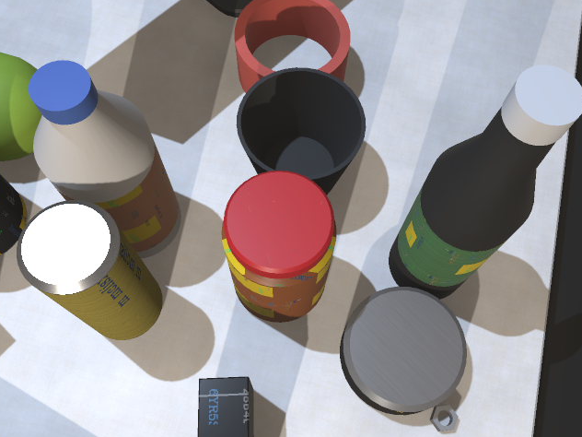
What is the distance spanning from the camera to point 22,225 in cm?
45.9

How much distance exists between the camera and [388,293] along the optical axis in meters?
0.416

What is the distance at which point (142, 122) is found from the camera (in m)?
0.357

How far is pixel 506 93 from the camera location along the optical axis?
521 mm

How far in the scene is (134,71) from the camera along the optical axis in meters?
0.522

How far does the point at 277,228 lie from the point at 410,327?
13.1cm

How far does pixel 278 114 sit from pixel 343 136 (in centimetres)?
5.3

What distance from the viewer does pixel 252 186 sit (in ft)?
1.148

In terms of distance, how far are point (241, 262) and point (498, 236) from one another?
0.467 feet

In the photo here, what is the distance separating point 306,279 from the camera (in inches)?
13.78

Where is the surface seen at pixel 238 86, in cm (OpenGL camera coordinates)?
(-4.5, 11.3, -51.9)

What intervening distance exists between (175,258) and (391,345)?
0.174 m

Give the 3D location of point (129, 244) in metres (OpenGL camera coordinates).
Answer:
(-0.093, -0.015, -0.354)

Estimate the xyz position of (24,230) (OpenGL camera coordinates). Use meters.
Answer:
(-0.141, -0.007, -0.327)

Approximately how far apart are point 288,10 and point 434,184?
9.97 inches

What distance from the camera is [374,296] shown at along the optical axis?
0.417 metres

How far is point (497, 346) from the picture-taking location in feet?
1.438
